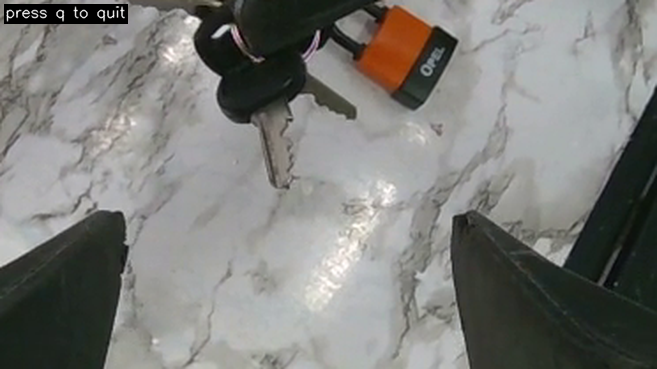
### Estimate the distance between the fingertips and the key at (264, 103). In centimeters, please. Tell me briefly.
2.8 cm.

